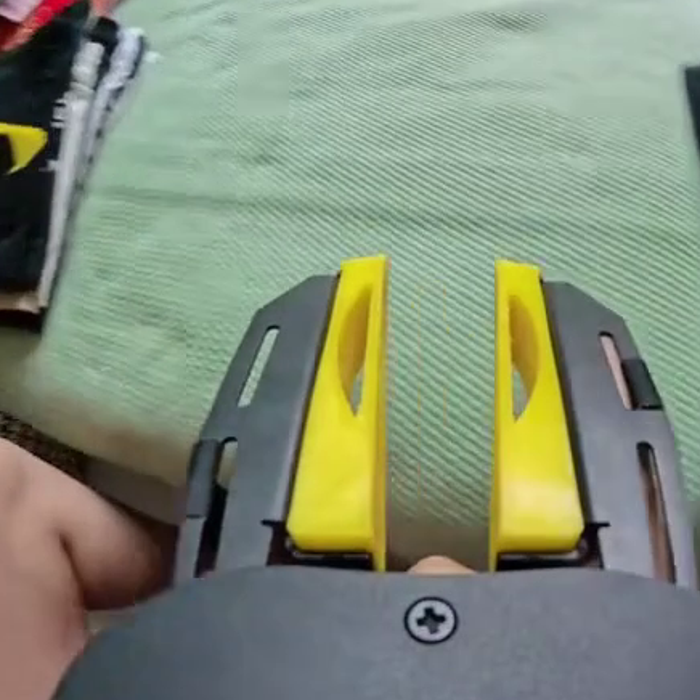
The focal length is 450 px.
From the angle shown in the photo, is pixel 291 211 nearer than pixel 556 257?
No

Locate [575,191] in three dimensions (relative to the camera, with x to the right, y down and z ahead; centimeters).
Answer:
(18.1, -12.7, 31.7)

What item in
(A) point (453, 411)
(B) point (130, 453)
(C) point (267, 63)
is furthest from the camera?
(C) point (267, 63)

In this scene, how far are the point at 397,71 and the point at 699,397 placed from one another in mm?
423

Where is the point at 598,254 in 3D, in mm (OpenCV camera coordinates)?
(186, -69, 297)

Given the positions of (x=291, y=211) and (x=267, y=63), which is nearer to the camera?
(x=291, y=211)

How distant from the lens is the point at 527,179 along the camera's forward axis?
0.334 metres

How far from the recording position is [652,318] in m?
0.269

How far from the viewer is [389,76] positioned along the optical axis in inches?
16.43

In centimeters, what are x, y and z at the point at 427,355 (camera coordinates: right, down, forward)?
(5.4, 0.4, 31.4)

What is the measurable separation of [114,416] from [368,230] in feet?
0.953

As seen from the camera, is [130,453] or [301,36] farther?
[301,36]

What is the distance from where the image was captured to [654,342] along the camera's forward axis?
10.41 inches

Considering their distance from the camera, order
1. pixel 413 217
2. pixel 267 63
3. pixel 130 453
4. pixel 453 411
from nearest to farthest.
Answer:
pixel 453 411
pixel 413 217
pixel 130 453
pixel 267 63

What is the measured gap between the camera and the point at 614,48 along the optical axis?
35.5cm

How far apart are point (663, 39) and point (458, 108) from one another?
0.922ft

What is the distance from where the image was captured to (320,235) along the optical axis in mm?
373

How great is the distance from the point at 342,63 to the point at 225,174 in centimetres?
18.5

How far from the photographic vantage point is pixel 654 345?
0.264m

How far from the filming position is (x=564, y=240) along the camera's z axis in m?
0.308

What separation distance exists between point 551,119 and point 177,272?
14.88 inches

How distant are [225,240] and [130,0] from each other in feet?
2.508

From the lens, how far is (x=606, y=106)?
0.333 m
